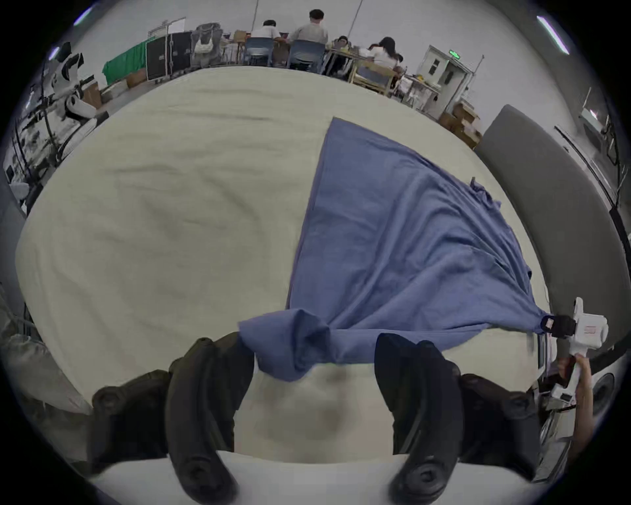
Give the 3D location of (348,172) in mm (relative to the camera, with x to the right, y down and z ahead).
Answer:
(52, -127, 272)

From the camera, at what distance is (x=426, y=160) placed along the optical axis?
0.377 metres

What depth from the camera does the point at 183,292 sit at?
14.6 centimetres

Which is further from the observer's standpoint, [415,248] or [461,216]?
[461,216]

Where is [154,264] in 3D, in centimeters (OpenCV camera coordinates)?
(-16.8, 1.2, 14.8)

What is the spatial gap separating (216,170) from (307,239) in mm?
166

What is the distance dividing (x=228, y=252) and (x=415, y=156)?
0.453 meters

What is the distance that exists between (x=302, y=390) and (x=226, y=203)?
8.33 inches

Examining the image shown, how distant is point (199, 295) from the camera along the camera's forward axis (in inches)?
5.89

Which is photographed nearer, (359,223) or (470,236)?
(359,223)

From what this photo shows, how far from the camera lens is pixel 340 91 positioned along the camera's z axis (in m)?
0.594

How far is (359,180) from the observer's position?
0.268 metres

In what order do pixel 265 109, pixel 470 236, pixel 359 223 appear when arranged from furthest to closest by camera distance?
pixel 265 109, pixel 470 236, pixel 359 223

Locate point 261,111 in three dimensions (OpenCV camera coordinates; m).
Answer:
(-0.123, -0.320, 0.332)

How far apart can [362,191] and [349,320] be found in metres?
0.180

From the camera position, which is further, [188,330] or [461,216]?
[461,216]

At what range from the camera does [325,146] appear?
11.72 inches

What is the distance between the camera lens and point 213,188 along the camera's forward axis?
0.206 m

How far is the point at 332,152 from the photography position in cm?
29.3

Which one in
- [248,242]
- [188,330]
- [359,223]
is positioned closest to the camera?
[188,330]

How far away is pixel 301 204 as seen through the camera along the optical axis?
0.730 feet

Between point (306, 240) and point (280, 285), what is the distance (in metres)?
0.057

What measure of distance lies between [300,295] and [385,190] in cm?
20.9
